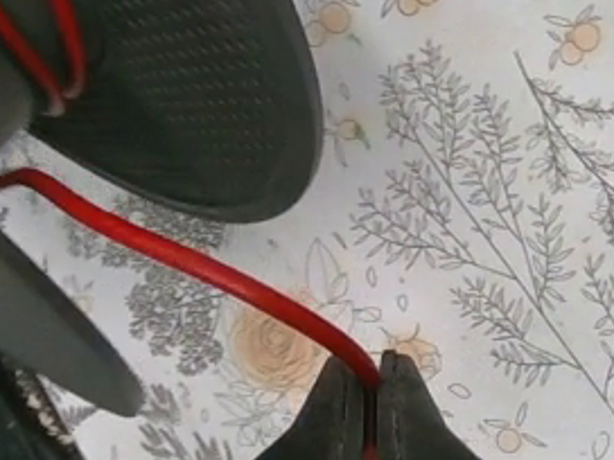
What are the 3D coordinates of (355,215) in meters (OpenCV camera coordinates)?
(0.019, -0.006, 0.343)

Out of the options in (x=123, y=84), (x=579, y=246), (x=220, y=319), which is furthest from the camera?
(x=220, y=319)

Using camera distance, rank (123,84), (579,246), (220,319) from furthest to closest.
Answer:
(220,319) > (579,246) > (123,84)

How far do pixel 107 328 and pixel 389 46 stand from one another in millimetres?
168

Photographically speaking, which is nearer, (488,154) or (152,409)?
(488,154)

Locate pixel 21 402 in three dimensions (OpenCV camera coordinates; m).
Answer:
(-0.129, 0.079, 0.413)

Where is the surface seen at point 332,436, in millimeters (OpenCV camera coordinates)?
(3, 24, 102)

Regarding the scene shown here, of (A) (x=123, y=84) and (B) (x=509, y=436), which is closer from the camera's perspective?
(A) (x=123, y=84)

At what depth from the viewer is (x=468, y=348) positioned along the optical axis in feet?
1.08

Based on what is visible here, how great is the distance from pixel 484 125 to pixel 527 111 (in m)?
0.02

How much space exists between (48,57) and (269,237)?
176mm

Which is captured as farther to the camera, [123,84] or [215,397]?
[215,397]

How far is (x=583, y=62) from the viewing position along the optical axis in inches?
12.20

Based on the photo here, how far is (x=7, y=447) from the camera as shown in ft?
1.35

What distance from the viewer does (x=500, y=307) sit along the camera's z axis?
325mm

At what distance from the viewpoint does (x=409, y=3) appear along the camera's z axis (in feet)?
1.09

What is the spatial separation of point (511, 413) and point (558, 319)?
40mm

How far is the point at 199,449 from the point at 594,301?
17.3cm

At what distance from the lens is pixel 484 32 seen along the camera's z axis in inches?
12.69

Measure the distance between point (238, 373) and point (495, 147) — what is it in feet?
0.45

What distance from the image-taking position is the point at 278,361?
0.36 metres

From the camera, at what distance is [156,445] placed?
379 mm

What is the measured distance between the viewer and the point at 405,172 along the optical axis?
0.34m
